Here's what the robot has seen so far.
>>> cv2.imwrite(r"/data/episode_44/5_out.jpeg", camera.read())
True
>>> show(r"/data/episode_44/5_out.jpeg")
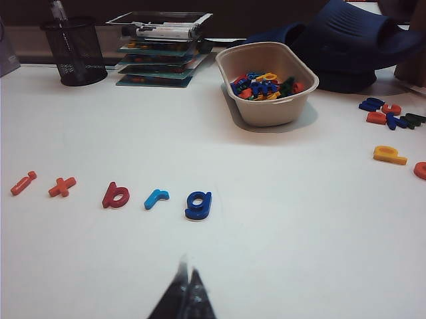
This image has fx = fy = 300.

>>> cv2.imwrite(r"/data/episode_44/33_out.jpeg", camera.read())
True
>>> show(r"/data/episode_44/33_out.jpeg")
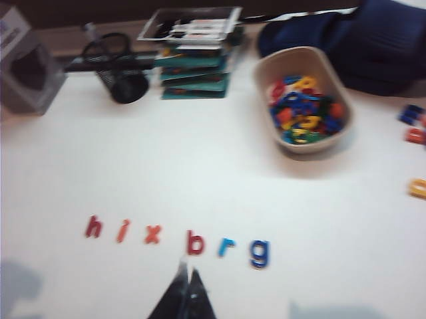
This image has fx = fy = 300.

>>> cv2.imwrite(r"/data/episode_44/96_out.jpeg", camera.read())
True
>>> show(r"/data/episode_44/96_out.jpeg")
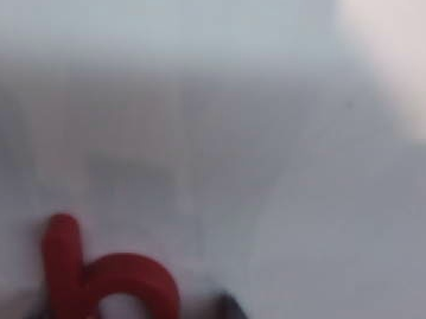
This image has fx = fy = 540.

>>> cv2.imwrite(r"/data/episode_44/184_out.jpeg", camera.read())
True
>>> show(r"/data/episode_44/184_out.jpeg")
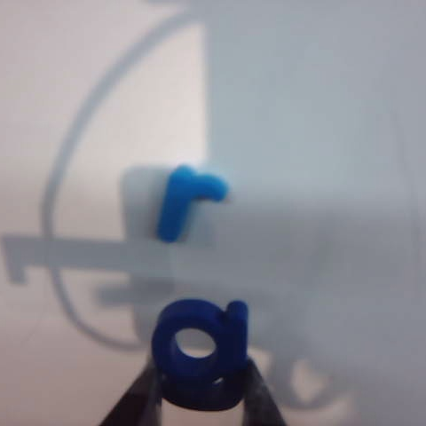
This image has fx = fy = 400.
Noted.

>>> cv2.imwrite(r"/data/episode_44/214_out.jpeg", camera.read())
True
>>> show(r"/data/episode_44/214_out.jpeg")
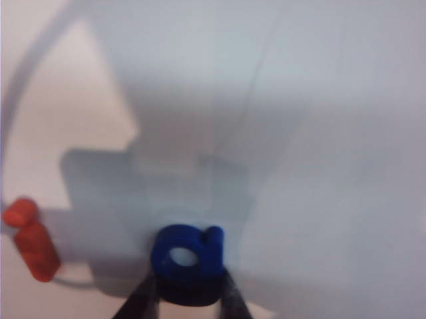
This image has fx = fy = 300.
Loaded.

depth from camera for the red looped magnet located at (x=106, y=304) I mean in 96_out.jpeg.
That's 9.4 cm.
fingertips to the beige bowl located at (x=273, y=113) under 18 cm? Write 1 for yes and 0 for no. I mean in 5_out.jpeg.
0
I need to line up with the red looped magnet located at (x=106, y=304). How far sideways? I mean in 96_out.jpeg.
0.6 cm to the left, roughly.
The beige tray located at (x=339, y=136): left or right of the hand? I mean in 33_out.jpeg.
Looks like right.
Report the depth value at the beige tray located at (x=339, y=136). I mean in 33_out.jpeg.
It's 38.8 cm away.
